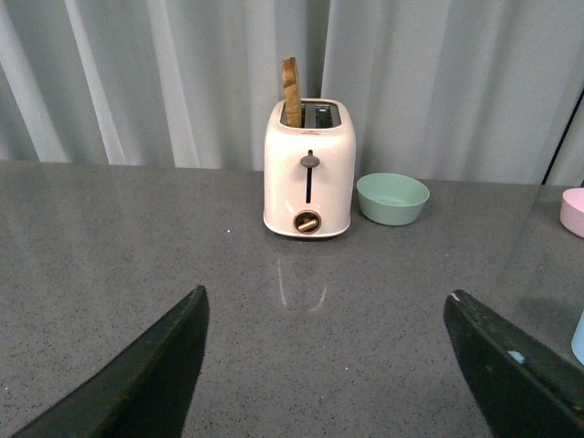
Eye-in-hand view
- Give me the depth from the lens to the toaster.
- The depth is 452 mm.
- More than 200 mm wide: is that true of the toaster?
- No.
